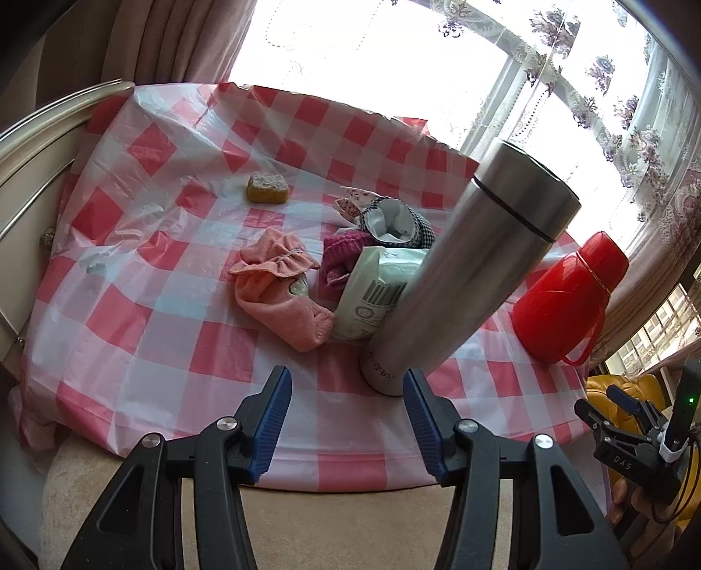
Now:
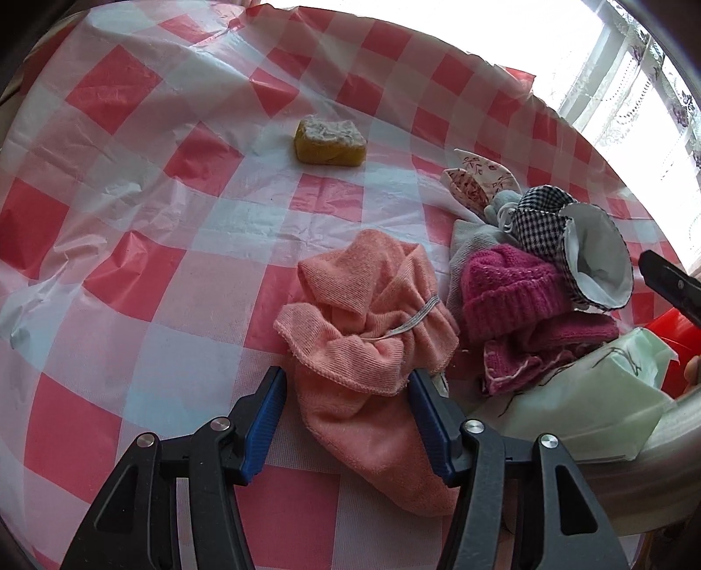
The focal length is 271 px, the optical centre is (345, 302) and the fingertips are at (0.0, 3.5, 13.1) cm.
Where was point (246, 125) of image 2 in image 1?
[219, 178]
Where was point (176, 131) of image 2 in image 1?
[182, 179]
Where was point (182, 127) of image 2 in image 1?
[185, 177]
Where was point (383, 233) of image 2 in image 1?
[274, 231]
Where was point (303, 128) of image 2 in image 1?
[251, 180]
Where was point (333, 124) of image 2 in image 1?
[269, 177]
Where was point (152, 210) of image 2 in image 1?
[169, 222]
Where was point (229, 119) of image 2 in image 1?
[210, 174]
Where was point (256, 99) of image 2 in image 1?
[225, 162]
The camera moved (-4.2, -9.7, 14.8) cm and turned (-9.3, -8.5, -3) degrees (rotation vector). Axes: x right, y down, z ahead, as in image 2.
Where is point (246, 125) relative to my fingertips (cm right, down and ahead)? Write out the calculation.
Same point in image 1: (219, 178)
Lens distortion: too large to triangulate
Depth by eye: about 19.6 cm
Right of the camera: about -9.0 cm
Down from the camera: about -16.2 cm
From the fingertips = (right, down, depth) - fingertips = (-9.0, -16.2, 19.6) - (0.0, 3.5, 13.1) = (-9.0, -19.7, 6.5) cm
Between the fingers? no
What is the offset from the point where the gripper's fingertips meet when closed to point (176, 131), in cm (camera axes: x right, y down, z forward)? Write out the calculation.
Same point in image 1: (182, 179)
Lens distortion: too large to triangulate
Depth by eye: about 14.7 cm
Right of the camera: about -13.0 cm
Down from the camera: about -13.2 cm
From the fingertips = (right, down, depth) - fingertips = (-13.0, -13.2, 14.7) - (0.0, 3.5, 13.1) = (-13.0, -16.7, 1.6) cm
Between the fingers? no
